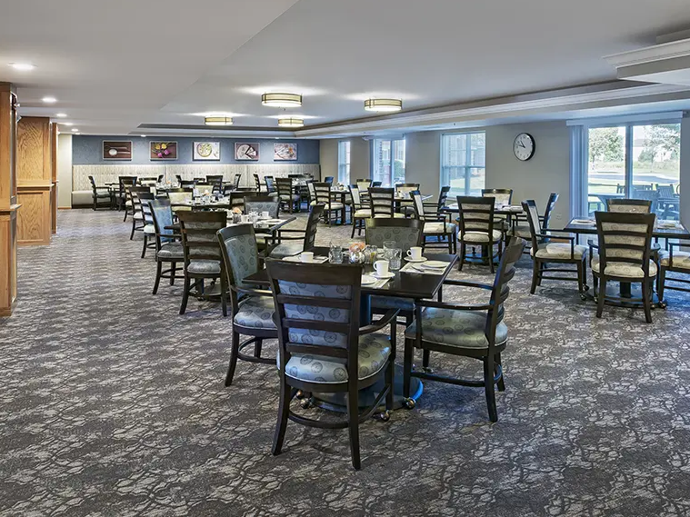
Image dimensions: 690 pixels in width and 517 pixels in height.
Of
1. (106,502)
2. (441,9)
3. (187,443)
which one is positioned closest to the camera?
(106,502)

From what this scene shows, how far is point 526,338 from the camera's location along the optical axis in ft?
15.3

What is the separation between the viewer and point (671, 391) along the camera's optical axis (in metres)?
3.59

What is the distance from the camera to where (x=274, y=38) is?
5395 mm

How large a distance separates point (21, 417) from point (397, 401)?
6.36 feet

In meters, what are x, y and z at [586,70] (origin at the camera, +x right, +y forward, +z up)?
(2.75, 7.09, 2.14)

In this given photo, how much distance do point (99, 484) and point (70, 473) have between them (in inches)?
7.1

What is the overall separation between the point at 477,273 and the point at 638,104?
309 centimetres

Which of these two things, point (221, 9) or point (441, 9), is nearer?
point (221, 9)

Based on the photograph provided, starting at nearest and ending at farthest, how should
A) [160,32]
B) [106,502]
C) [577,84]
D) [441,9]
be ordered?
[106,502], [160,32], [441,9], [577,84]

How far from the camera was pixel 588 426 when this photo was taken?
122 inches

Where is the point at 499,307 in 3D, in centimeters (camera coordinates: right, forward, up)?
(79, 318, -25)

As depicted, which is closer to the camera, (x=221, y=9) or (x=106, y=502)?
(x=106, y=502)

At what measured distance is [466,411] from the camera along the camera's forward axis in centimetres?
329

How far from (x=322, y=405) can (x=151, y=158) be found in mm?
18128

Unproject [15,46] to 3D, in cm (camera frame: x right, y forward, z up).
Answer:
(-212, 406, 136)

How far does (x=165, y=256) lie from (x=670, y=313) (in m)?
4.59

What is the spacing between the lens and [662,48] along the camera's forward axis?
5131 millimetres

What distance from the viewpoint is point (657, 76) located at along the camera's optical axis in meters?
5.48

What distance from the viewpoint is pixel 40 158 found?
9.68m

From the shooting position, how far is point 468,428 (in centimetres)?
308

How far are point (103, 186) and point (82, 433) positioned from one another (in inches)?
675

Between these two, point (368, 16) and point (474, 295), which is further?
point (474, 295)
